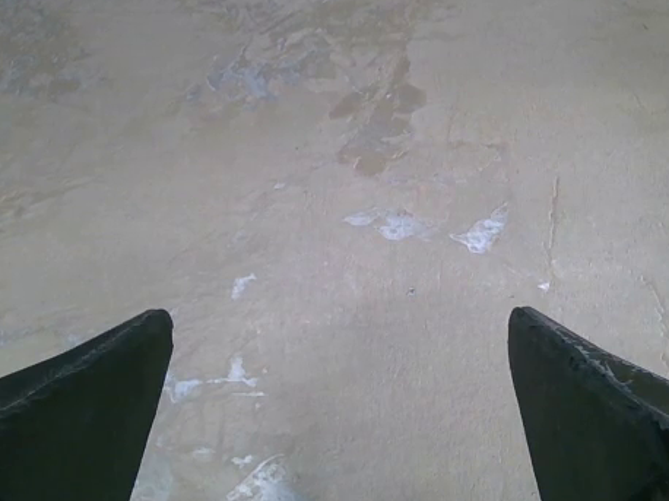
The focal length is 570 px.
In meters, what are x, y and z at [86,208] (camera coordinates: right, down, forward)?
(-0.120, -0.021, 0.283)

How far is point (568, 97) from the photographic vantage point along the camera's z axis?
0.27 m

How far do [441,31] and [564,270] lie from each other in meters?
0.15

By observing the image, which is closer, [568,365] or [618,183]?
[568,365]

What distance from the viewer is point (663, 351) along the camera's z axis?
0.21 m

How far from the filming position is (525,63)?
28.1 centimetres

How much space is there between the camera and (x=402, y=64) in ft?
0.96

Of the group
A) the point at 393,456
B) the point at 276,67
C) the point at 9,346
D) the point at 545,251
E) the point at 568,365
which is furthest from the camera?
the point at 276,67

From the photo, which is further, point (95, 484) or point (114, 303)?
point (114, 303)

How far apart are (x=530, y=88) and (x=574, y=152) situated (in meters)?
0.04

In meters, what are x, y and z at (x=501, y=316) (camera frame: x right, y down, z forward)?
(0.068, 0.027, 0.228)

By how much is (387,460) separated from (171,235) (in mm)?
139

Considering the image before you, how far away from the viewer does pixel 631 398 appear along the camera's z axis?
0.274 feet

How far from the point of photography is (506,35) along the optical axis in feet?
0.95

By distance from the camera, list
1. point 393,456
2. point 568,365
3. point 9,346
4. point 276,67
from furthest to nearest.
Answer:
point 276,67, point 9,346, point 393,456, point 568,365

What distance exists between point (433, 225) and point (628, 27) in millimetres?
156

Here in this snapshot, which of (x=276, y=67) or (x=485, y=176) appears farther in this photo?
(x=276, y=67)

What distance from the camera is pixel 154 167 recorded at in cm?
28.8

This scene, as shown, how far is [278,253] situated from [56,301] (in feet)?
0.34

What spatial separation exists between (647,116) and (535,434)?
0.20 metres

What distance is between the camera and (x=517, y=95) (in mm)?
273

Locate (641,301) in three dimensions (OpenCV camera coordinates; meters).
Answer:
(0.124, 0.021, 0.222)

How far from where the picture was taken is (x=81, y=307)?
0.26m
